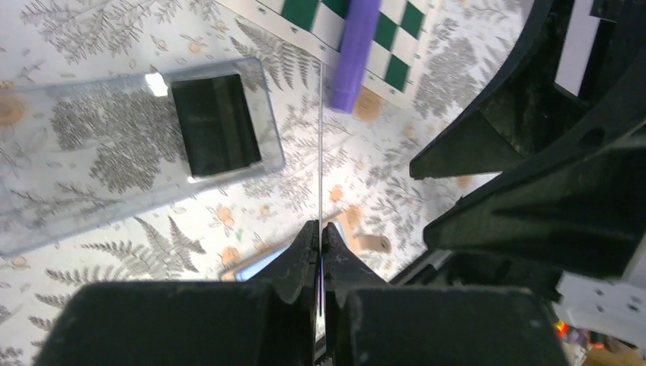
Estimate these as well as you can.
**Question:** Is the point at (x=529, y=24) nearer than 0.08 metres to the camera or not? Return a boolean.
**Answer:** false

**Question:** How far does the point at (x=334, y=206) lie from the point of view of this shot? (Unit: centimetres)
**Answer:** ~39.1 centimetres

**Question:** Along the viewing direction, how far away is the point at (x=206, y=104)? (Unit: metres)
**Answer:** ~0.284 metres

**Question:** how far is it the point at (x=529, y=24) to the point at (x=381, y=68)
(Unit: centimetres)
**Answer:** ~24.6 centimetres

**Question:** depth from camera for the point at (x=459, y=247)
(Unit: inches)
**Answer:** ~6.1 inches

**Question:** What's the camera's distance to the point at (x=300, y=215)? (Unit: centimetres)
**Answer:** ~36.8 centimetres

